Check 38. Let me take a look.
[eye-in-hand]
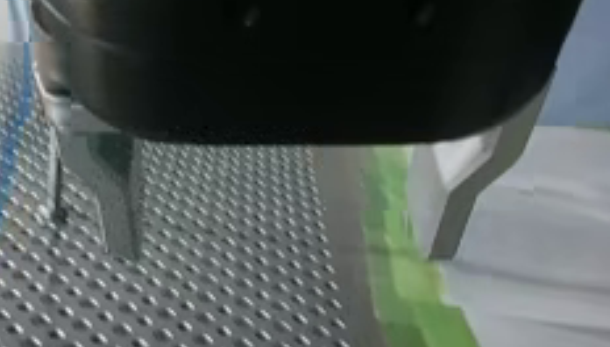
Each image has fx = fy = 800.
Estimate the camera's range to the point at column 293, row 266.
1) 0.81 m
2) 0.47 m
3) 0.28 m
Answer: 2
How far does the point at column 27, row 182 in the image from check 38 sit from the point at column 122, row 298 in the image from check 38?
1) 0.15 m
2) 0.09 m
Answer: 1
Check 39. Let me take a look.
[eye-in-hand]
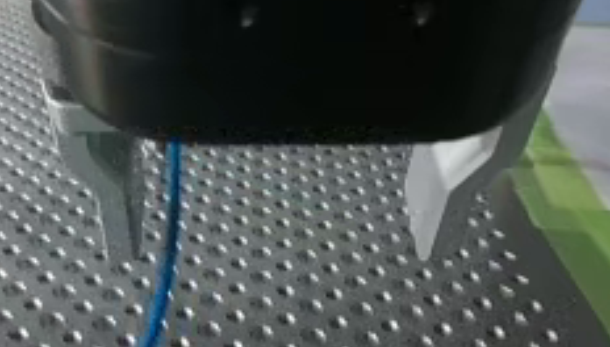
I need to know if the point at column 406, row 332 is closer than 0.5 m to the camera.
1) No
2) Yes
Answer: 2
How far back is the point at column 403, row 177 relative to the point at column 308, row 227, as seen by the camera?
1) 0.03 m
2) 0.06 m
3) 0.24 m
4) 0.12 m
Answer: 2
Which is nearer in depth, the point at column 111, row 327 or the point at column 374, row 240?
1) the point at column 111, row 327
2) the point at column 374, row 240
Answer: 1
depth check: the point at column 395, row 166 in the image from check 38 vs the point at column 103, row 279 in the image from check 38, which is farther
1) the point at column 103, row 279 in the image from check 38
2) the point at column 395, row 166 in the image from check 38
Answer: 2
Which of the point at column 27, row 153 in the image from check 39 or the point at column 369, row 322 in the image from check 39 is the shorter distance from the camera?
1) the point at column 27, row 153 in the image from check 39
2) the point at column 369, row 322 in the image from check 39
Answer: 2
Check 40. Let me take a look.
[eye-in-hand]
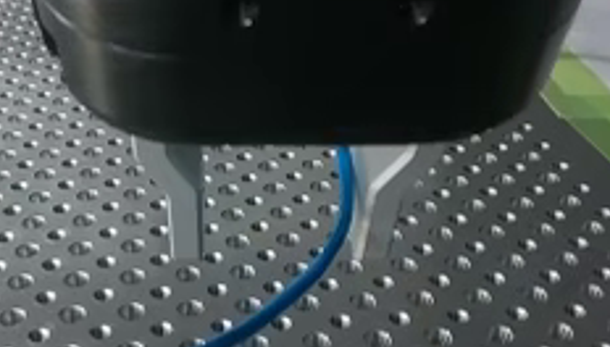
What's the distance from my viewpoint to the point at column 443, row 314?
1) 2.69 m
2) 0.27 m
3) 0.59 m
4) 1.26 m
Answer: 2
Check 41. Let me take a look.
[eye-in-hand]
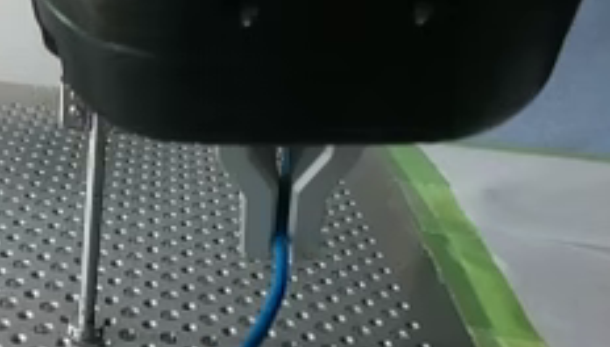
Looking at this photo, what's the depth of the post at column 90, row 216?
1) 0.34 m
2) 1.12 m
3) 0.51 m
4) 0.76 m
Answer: 1
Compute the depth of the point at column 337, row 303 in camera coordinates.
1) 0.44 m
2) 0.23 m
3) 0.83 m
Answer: 1
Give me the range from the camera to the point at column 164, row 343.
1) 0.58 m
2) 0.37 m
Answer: 2
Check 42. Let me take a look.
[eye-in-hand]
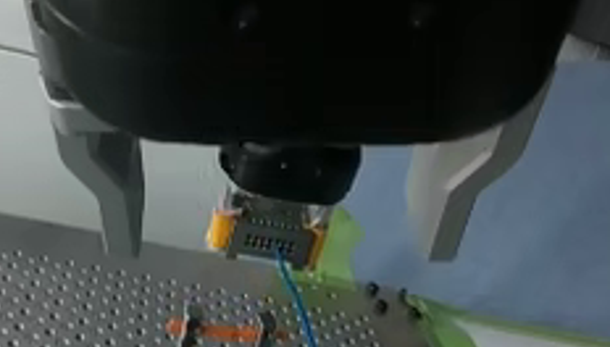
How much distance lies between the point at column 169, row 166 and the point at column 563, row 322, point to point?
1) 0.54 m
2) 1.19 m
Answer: 1
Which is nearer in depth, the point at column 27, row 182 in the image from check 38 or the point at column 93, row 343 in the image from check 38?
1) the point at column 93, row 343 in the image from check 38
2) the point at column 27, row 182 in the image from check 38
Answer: 1
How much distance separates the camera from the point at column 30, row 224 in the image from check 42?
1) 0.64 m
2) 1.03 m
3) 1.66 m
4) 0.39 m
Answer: 1
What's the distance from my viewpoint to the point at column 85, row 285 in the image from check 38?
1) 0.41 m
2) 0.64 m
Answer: 1
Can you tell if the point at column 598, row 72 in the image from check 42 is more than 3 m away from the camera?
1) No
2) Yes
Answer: 1
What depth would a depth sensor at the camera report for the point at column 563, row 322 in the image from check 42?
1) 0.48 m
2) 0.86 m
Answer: 2
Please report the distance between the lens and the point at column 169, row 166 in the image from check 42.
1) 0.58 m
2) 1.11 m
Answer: 2
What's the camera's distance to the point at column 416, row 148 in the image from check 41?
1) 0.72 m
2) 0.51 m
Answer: 1
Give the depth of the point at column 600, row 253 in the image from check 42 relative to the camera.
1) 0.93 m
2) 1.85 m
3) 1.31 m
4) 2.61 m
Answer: 1
